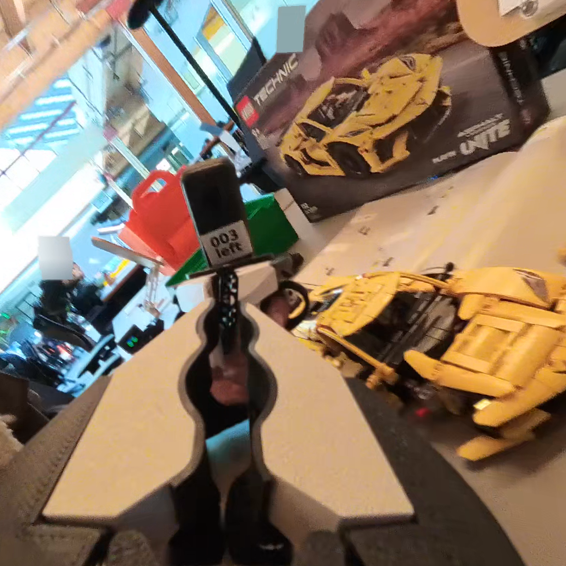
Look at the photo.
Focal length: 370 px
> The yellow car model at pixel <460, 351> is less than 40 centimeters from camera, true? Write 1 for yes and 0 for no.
1
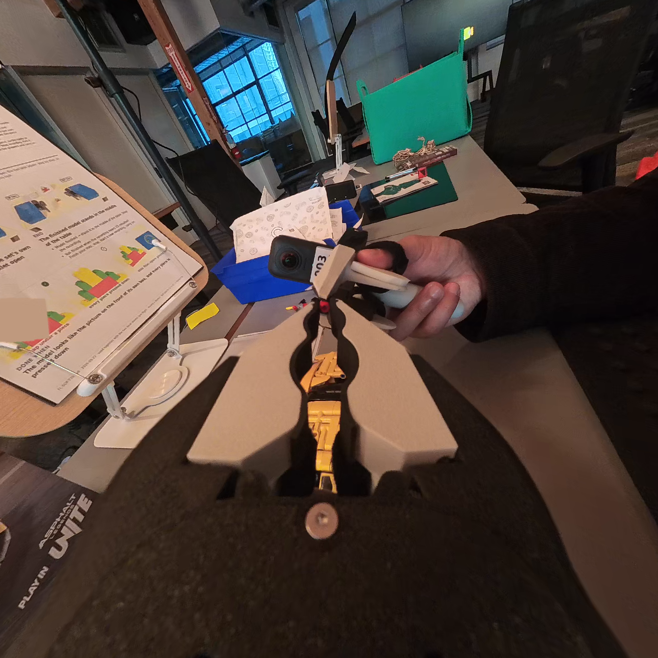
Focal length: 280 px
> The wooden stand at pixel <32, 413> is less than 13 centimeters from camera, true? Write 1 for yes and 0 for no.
0
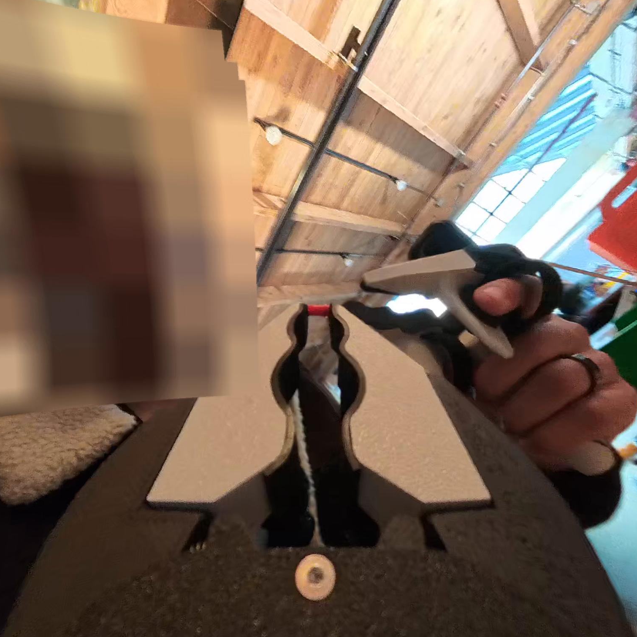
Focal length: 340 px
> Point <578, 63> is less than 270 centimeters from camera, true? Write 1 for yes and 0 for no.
0
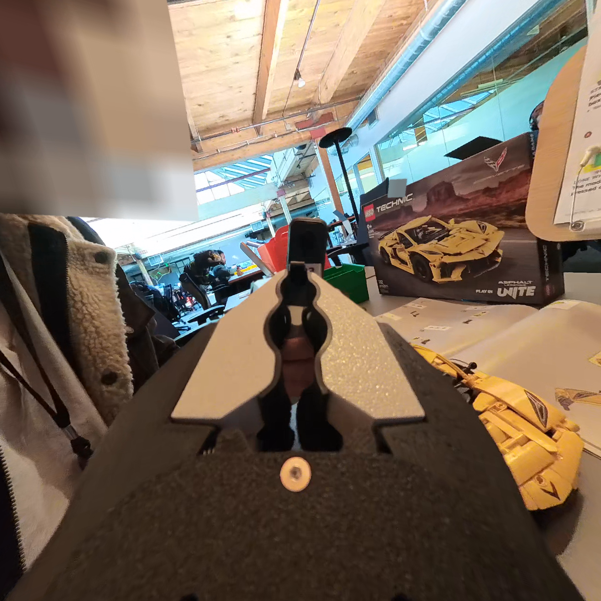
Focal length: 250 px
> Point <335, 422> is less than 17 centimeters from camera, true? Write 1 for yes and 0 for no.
1
